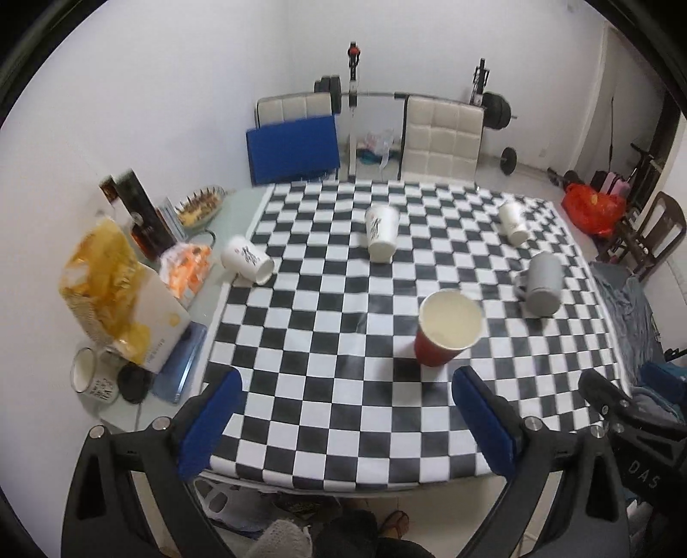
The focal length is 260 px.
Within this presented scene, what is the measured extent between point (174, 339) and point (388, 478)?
1.369 ft

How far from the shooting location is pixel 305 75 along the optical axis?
1.607m

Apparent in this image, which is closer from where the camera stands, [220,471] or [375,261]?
[220,471]

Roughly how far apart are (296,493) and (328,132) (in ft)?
4.479

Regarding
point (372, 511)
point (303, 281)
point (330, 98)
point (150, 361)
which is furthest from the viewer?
point (330, 98)

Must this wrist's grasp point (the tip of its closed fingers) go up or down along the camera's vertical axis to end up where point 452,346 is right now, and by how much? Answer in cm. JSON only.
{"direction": "down", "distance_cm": 3.6}

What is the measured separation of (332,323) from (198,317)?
10.42 inches

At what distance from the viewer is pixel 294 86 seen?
168.5cm

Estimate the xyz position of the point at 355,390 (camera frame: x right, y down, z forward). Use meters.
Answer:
(0.015, 0.149, 0.373)

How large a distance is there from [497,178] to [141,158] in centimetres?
261.1

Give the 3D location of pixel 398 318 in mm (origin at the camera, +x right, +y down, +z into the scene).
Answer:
(90, 47, 440)

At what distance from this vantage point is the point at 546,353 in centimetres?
37.7

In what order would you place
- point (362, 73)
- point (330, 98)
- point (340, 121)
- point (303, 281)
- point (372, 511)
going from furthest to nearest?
1. point (340, 121)
2. point (362, 73)
3. point (330, 98)
4. point (372, 511)
5. point (303, 281)

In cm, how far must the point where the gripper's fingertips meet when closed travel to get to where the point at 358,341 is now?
29.3

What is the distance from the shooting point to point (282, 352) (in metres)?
0.412

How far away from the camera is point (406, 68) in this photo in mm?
1527

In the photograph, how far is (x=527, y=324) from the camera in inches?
16.36

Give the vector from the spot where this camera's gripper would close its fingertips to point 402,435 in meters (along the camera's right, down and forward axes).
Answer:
(0.082, 0.172, 0.199)

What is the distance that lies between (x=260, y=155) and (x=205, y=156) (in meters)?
0.415

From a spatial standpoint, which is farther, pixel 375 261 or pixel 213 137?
pixel 213 137

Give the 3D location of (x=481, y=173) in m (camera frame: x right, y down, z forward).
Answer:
(1.283, -1.105, 2.065)

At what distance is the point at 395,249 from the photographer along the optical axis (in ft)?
1.601

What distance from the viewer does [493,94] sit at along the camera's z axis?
135.6 centimetres

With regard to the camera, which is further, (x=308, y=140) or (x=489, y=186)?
(x=489, y=186)

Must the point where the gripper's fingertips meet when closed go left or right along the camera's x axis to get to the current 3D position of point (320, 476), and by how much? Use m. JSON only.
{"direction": "left", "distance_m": 0.034}

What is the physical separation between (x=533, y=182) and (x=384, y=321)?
9.074ft

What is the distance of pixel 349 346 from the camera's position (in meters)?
0.415
